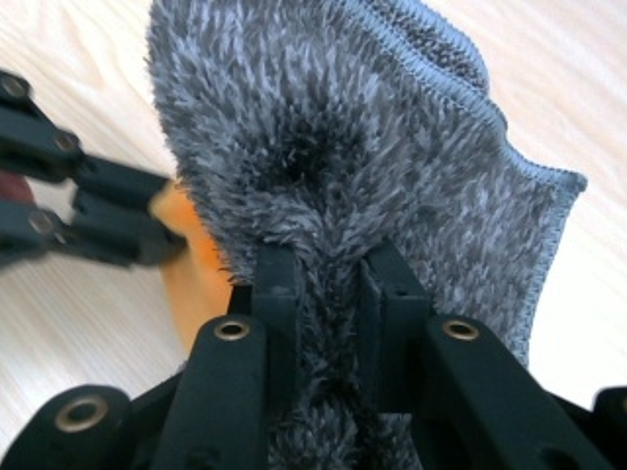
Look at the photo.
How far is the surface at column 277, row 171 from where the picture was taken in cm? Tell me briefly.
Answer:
Somewhere near 9.0cm.
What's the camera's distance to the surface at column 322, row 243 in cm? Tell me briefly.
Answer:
About 9.1cm from the camera.
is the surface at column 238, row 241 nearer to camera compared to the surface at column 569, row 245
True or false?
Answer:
true
